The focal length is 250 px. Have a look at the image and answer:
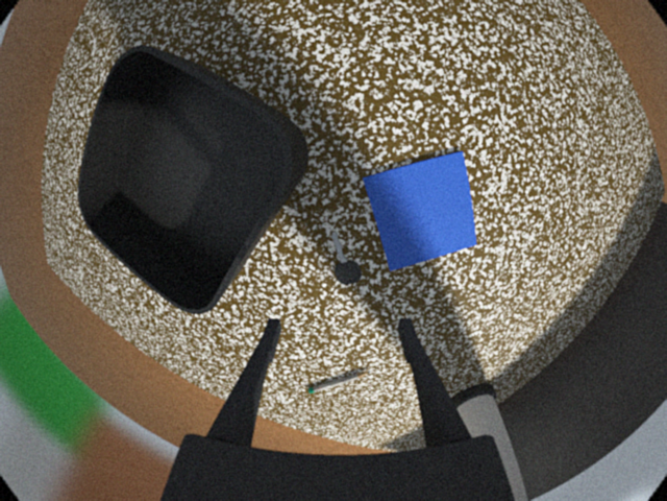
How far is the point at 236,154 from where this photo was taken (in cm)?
19.7

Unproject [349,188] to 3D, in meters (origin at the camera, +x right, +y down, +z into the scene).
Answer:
(0.014, -0.053, 0.209)

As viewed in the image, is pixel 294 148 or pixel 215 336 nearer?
pixel 294 148

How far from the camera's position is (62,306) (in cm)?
131.8

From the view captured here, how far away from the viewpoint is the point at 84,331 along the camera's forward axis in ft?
4.600

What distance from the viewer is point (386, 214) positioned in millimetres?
213

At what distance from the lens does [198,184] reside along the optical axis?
0.687 ft

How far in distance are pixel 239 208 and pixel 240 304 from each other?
0.116 m

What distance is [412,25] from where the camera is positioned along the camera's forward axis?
0.143m

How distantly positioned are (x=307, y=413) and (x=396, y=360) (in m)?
0.204

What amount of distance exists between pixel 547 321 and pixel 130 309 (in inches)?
25.39

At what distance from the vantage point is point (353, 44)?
0.155m

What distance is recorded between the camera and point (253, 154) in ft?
0.647

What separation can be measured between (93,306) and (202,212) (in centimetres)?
37.2

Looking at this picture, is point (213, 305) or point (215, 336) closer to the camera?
point (213, 305)

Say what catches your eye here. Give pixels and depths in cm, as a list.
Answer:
- key (345, 265): 23.8 cm
- tile (422, 210): 20.9 cm
- pencil (337, 382): 31.2 cm
- bin (184, 174): 20.6 cm

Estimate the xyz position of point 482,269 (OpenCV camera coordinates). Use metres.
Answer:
(0.160, 0.021, 0.236)
